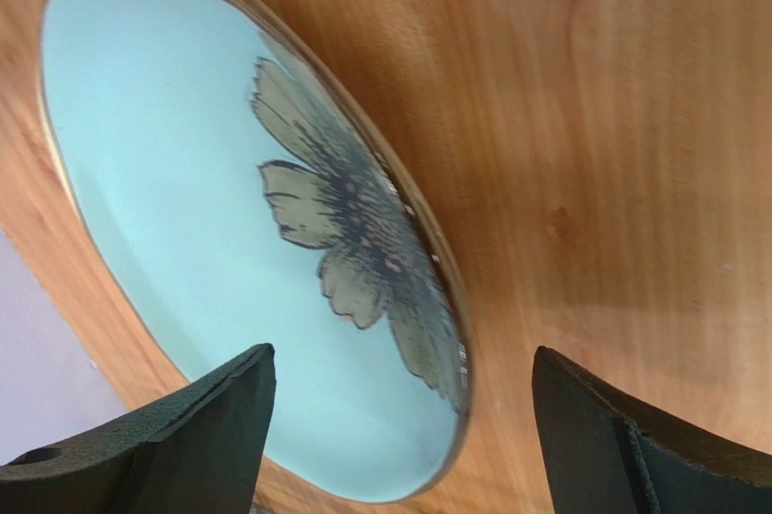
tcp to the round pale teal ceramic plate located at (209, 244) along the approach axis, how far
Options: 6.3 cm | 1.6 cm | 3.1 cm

6.3 cm

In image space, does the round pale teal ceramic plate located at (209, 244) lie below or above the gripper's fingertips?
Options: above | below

above

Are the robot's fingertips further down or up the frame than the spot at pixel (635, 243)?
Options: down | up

down

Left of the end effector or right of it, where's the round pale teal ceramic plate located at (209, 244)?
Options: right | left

left

